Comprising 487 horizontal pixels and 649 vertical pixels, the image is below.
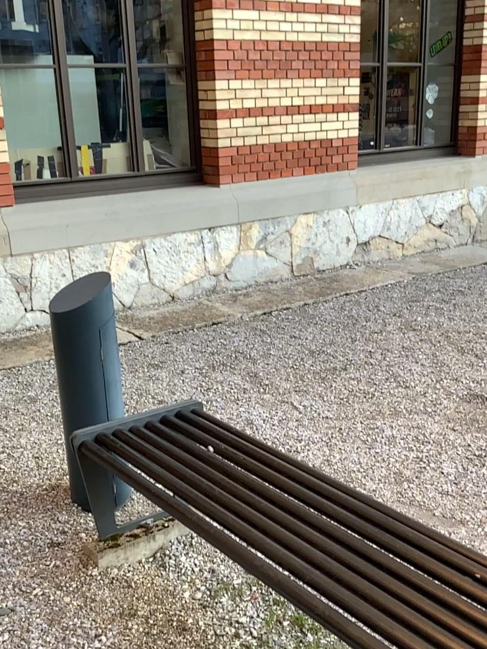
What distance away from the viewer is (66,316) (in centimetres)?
308

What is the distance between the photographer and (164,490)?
8.02 feet

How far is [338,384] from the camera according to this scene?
466cm

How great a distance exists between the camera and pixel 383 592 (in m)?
1.89

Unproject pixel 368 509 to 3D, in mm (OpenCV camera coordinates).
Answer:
(362, 534, 2282)

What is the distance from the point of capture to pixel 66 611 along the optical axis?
8.60 ft

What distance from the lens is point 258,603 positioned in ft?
8.72

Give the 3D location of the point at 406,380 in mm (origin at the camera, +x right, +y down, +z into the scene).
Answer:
(961, 332, 4687)

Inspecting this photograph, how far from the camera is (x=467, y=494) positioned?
3.38 meters

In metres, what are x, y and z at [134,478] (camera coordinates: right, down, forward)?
(-0.35, 0.49, 2.54)

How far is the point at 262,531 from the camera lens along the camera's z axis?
7.14 feet

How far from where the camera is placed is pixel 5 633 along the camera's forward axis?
8.23 ft
